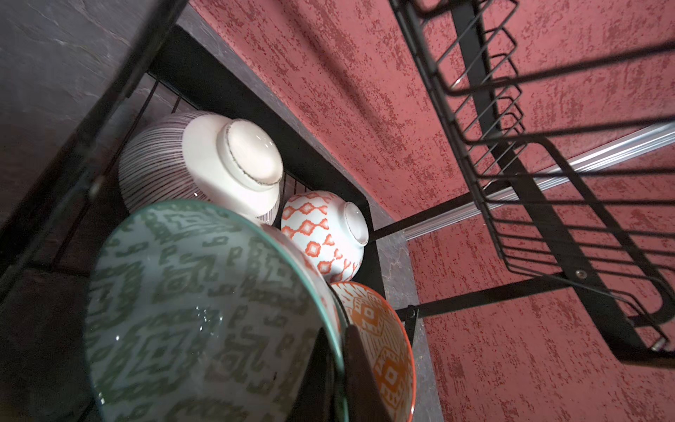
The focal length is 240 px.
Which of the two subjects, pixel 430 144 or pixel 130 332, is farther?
pixel 430 144

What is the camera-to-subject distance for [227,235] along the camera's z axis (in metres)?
0.119

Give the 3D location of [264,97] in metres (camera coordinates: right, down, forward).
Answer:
(-0.104, -0.151, 0.355)

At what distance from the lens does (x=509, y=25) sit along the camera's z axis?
34.0cm

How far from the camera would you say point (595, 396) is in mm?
396

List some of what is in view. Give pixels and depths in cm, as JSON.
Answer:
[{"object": "diamond bowl", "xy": [321, 234], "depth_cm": 23.2}, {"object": "striped bowl", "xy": [175, 164], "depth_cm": 13.8}, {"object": "orange bowl", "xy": [380, 328], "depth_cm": 18.6}, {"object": "green bowl", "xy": [190, 311], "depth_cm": 13.1}]

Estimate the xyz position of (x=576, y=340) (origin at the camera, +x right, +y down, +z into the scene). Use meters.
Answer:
(0.448, 0.234, 0.437)

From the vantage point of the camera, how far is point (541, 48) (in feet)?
1.194

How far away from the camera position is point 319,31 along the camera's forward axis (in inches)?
13.57

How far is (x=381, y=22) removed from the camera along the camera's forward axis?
0.337m

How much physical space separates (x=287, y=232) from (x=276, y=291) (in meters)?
0.112

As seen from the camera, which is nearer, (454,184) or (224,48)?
(224,48)

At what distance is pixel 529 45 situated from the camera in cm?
36.0

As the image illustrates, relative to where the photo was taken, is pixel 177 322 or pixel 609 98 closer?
pixel 177 322

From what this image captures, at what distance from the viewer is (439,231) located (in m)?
0.697

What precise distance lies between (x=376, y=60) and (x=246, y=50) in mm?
203

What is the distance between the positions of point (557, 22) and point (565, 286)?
1.204 feet

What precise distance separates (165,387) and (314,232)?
5.66 inches
